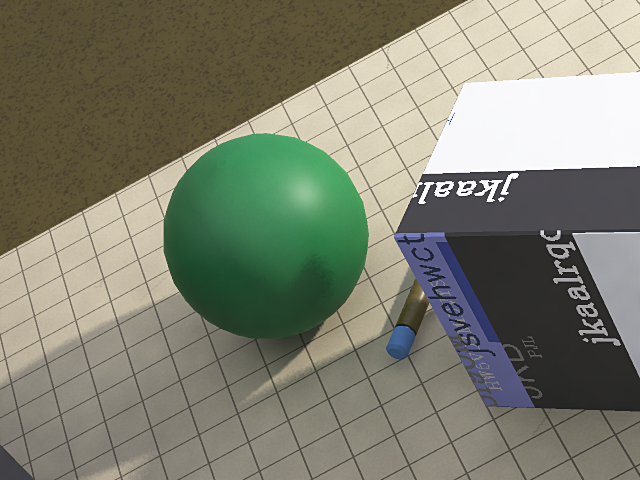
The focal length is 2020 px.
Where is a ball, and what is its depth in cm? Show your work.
Pixel: (265, 236)
Edge pixels: (266, 133), (266, 338)
Size in the image = 338 - 133 = 205 px
True size ≈ 6.6 cm
Distance = focal length · true size / size in the image = 2020 · 6.6 / 205 = 65.0 cm
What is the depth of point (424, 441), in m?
0.616
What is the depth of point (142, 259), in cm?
74.0
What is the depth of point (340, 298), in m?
0.652
